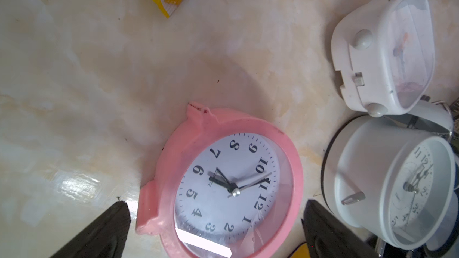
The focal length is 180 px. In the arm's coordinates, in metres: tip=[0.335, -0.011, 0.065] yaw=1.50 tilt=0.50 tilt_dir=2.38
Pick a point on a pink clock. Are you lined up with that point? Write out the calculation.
Pink clock: pixel (221, 199)
Going straight down, the gripper lands at: (202, 191)
Gap right in the image ≈ 0.014 m
Gap up in the image ≈ -0.008 m
Image right, in the arm's axes = (cos(yaw), sin(yaw)) = (cos(1.50), sin(1.50)) = (0.071, 0.997)
Image up, in the arm's axes = (-sin(yaw), cos(yaw)) = (-0.997, 0.071)
Move = gap right × image right + gap up × image up = 0.014 × (0.071, 0.997) + (-0.008) × (-0.997, 0.071) = (0.009, 0.013) m
Goal = tip + move = (0.335, -0.011) + (0.009, 0.013) = (0.344, 0.002) m
Length of the move = √(0.009² + 0.013²) = 0.016 m
Lined up (within 0.02 m)? 0.016 < 0.02, so yes
